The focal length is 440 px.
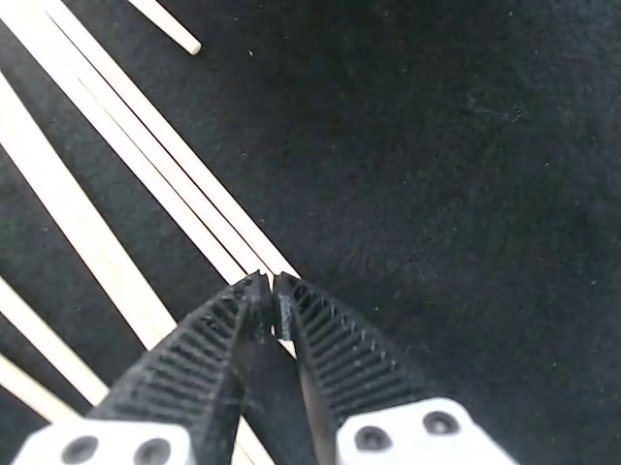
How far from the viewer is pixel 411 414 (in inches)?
3.07

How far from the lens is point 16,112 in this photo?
0.457 feet

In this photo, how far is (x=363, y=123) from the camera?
14.8cm

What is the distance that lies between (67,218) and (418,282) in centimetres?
11.5

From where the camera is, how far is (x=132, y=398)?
84 mm

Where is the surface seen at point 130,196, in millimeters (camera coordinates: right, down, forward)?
(-56, -10, 141)

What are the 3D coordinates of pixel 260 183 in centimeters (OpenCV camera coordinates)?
(-1.5, -1.4, 14.4)

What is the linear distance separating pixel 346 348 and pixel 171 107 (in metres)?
0.10

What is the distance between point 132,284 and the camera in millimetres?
139

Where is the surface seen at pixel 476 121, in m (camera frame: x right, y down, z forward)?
(0.058, -0.036, 0.151)

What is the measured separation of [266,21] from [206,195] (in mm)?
61

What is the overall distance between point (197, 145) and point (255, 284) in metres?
0.05

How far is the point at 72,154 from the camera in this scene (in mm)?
140

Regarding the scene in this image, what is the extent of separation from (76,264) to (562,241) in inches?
6.30

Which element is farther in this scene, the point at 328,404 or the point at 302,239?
the point at 302,239

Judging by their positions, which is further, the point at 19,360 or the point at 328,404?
the point at 19,360

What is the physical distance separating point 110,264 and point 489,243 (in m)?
0.12

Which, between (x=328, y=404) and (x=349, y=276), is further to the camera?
(x=349, y=276)

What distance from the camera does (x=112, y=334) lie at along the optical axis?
0.14 metres

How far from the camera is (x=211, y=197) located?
0.14 meters

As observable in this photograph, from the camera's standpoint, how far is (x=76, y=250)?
0.456 ft
